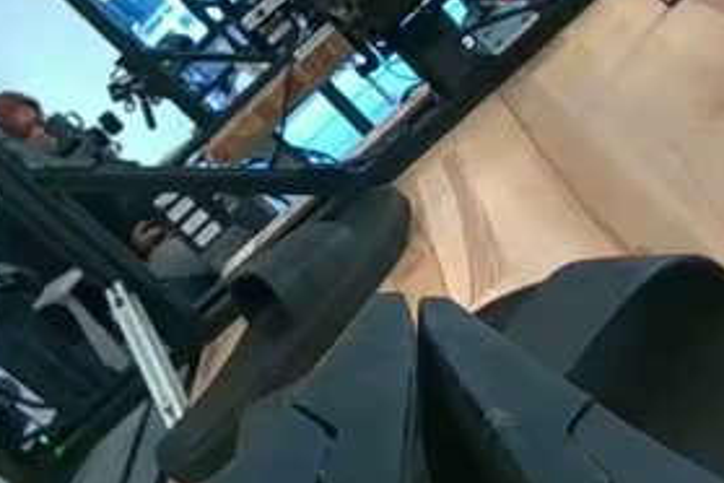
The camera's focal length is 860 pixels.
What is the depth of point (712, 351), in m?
0.278
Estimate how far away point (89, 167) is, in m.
0.775
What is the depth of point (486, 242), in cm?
54.9
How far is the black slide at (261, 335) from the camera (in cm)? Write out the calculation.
Actual size ≈ 26.2 cm
Edge pixels: (158, 456), (388, 188)
Apparent size = √((388 - 158)² + (456 - 188)²) = 353 px
Depth = focal length · actual size / apparent size = 860 · 26.2 / 353 = 63.8 cm
